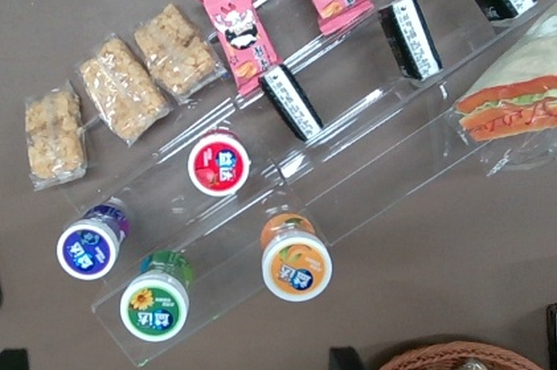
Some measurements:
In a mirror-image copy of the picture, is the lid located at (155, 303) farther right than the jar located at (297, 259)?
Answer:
Yes
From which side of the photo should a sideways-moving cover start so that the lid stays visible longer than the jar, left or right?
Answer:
Right
